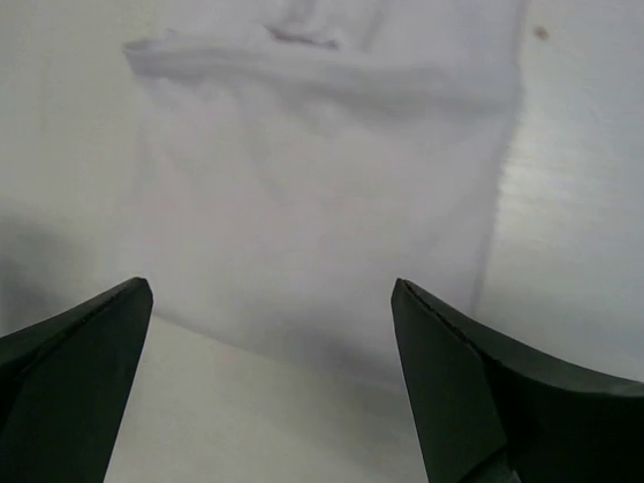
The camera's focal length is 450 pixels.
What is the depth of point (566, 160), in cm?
22.3
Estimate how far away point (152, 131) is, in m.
0.316
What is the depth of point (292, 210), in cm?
27.8
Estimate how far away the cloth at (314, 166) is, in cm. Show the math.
True size ≈ 23.0 cm
Edges: (142, 161), (499, 173)
Apparent size = √((499 - 142)² + (173 - 161)²) = 357 px
Depth = focal length × true size / apparent size = 450 × 23.0 / 357 = 29.0 cm
